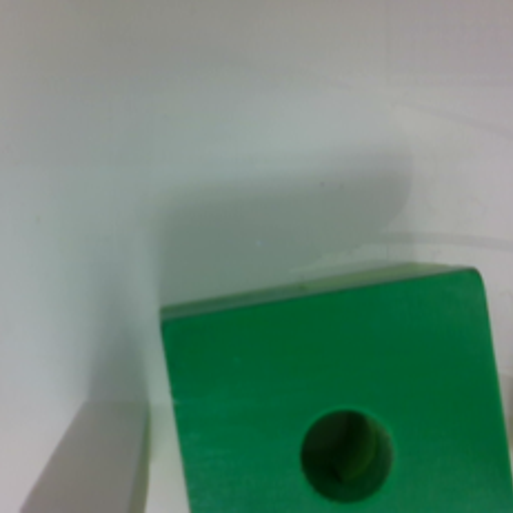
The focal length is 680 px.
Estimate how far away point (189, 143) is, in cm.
15.1
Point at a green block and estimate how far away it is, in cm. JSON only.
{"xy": [338, 394], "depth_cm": 12.4}
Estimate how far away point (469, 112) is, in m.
0.15
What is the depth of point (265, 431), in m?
0.12
